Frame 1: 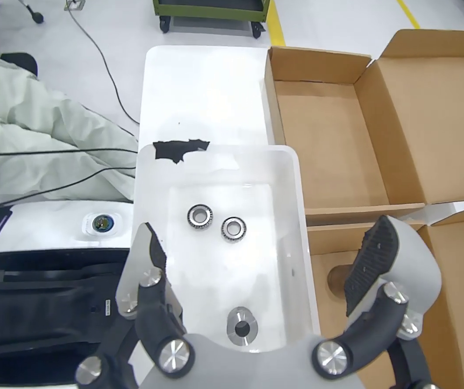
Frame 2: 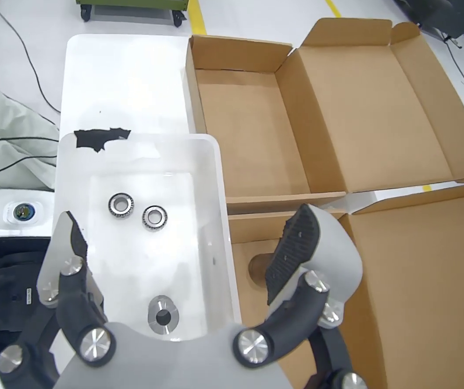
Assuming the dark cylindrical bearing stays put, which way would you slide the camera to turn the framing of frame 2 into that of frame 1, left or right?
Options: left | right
left
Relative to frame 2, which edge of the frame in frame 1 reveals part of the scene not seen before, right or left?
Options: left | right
left
